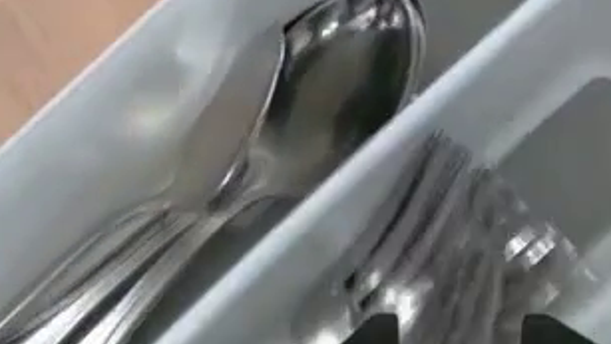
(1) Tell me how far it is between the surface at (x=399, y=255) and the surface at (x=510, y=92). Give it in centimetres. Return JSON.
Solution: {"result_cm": 5.0}
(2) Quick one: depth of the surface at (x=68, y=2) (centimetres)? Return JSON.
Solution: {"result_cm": 24.4}
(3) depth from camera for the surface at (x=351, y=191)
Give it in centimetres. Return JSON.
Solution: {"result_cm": 15.0}
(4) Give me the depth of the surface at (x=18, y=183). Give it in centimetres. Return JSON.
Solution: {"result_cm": 17.2}
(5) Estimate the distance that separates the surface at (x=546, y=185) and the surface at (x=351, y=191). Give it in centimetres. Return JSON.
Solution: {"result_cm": 5.6}
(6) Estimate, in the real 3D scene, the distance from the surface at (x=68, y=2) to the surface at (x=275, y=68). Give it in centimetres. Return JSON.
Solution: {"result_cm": 11.6}
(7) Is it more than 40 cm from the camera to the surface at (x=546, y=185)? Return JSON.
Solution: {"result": false}
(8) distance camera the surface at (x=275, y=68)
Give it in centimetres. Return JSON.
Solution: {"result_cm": 16.1}
